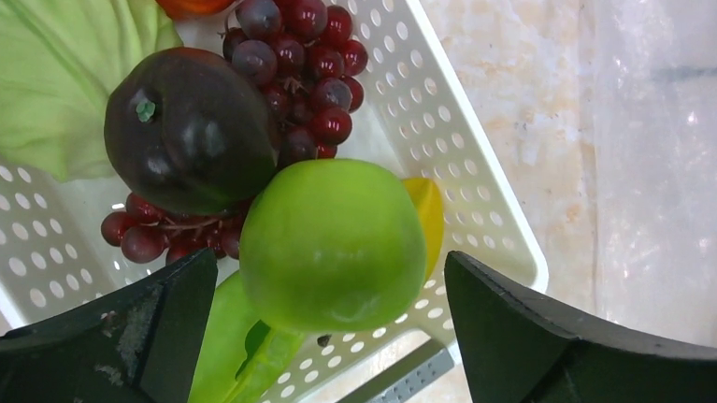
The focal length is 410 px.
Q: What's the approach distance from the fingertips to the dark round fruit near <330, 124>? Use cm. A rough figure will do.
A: 7 cm.
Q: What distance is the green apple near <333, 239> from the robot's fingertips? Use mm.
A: 12 mm.
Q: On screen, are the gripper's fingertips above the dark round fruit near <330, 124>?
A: No.
